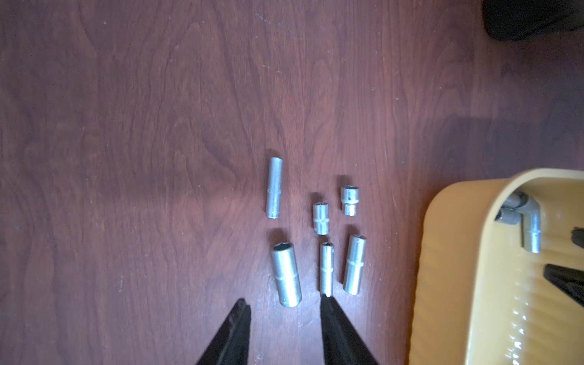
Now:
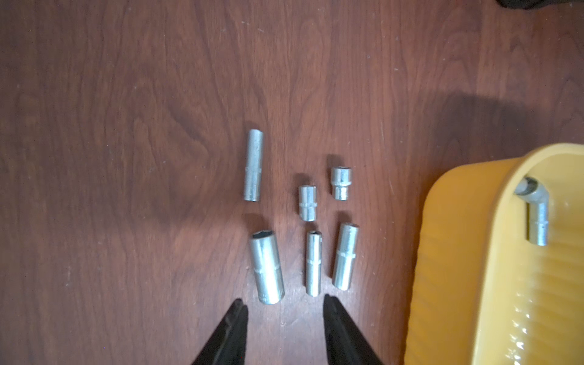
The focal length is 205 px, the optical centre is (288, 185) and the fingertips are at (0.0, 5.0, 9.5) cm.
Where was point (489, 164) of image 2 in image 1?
[481, 183]
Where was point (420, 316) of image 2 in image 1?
[422, 318]
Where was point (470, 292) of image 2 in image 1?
[463, 296]
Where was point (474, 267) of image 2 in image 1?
[467, 275]
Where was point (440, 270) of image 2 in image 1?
[439, 277]
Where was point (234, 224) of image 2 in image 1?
[258, 237]
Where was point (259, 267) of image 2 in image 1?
[280, 275]
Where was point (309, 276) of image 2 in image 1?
[323, 282]
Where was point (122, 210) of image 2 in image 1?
[164, 227]
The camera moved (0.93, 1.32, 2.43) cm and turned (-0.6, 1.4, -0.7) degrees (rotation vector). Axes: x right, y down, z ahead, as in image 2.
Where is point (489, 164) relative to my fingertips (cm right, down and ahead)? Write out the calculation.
Match in image 1: (481, 183)
Lens distortion: small
Corrected for the turn = (481, 183) rotated by (0.6, -1.4, 0.7) degrees = (472, 183)
Parallax in y = 183 - 164 = 19 px
Pixels from centre = 183 - 185 = -2 px
Depth = (focal length × move down - pixels from centre × move ahead) / parallax = (205 × 1.32 - (-2) × 2.43) / 19 = (270.6 - (-4.86)) / 19 = 275.46 / 19 = 14.5 cm
Right of the camera = (x - centre x) × depth / focal length = (489 - 288) × 14.5 / 205 = 14.2 cm
Down from the camera = (y - centre y) × depth / focal length = (164 - 185) × 14.5 / 205 = -1.5 cm
Offset = (right, down, depth) - fingertips = (14.2, -1.5, 14.5) - (0.0, 5.0, 9.5) = (14.2, -6.5, 5.0) cm
Between the fingers? no
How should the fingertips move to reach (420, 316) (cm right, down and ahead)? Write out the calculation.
Match in image 1: (422, 318)
Lens distortion: small
Corrected for the turn = (422, 318) rotated by (0.6, -1.4, 0.7) degrees = (413, 315)
Parallax in x = 413 - 420 = -7 px, too small to triangulate
Depth by eye ≈ 16.7 cm
Right of the camera ≈ 10.8 cm
Down from the camera ≈ 10.0 cm
Offset = (right, down, depth) - fingertips = (10.8, 10.0, 16.7) - (0.0, 5.0, 9.5) = (10.8, 5.0, 7.2) cm
Between the fingers? no
